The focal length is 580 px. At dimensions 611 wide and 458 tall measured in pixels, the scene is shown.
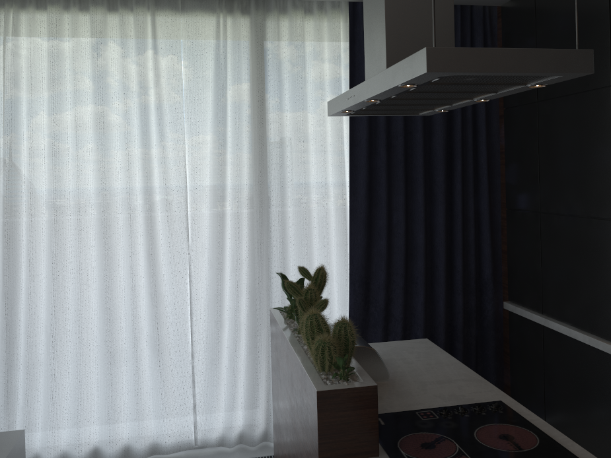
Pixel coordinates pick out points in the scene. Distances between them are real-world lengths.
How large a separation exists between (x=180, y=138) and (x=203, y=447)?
1782 millimetres

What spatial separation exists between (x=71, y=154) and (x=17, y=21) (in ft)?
2.47

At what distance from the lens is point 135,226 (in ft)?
10.6

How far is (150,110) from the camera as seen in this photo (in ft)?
10.5

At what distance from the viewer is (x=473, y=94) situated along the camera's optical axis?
180 centimetres

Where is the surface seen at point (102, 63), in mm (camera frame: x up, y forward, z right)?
(891, 3088, -1098)

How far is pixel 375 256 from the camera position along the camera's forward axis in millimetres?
3480

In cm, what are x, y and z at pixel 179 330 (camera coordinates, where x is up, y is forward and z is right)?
(-56, 334, -70)

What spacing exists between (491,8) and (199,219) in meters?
2.18

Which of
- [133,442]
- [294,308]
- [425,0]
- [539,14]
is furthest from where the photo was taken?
[133,442]

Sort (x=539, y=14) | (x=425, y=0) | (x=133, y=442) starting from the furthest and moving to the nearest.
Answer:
(x=133, y=442)
(x=539, y=14)
(x=425, y=0)

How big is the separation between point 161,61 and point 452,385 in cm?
225

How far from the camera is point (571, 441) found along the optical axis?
177 cm

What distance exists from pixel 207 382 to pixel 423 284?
136 centimetres

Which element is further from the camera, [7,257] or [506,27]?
[506,27]

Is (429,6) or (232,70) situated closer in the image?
(429,6)

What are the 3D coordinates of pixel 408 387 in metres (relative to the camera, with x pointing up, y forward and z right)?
(-0.59, 2.24, 0.39)

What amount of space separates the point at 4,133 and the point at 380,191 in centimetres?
207

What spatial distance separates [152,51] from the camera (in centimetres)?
314

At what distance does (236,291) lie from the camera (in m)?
3.36

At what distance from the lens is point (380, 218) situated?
3.44m

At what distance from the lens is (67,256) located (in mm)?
3204

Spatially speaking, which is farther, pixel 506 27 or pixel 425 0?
pixel 506 27
